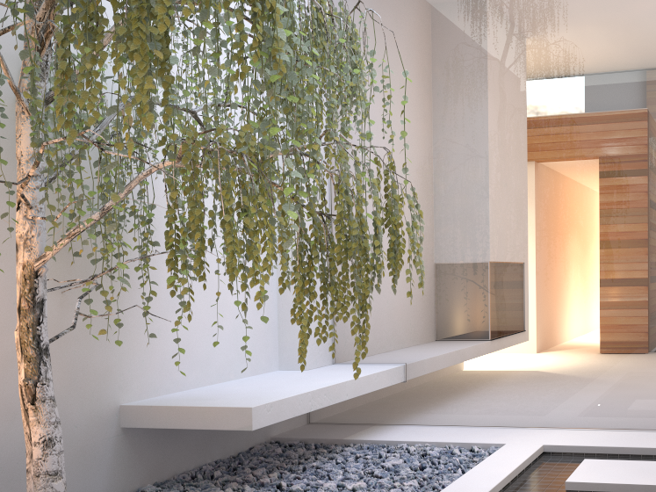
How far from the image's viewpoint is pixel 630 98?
399cm

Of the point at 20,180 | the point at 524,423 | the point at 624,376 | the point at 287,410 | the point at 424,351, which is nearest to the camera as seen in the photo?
the point at 20,180

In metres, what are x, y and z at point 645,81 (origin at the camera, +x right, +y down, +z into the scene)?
(1.71, -0.96, 3.95)

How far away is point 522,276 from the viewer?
4.29 meters

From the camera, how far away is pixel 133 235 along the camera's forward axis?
3922 millimetres

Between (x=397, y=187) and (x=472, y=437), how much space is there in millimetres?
2049

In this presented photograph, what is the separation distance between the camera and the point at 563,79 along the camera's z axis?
4.20 meters

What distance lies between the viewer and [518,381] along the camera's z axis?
4.28 metres

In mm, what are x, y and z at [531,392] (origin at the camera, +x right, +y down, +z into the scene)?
(1166, 860, 4232)

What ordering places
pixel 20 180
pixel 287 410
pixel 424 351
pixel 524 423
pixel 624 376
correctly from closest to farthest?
pixel 20 180 → pixel 287 410 → pixel 624 376 → pixel 524 423 → pixel 424 351

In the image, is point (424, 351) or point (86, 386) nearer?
point (86, 386)

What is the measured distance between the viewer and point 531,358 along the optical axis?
4239mm

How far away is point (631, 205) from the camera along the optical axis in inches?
156

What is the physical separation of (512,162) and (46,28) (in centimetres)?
246

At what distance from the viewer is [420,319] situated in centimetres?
463

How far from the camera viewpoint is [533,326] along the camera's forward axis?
4244mm

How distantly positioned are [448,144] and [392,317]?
1118mm

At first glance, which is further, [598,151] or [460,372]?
[460,372]

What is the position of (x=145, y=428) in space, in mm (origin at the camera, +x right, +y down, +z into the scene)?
(-807, 869, 3906)

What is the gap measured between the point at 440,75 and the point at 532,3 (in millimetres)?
694

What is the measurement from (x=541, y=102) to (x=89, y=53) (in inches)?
114

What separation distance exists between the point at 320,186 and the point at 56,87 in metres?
0.94

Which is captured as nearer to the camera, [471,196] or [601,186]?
[601,186]
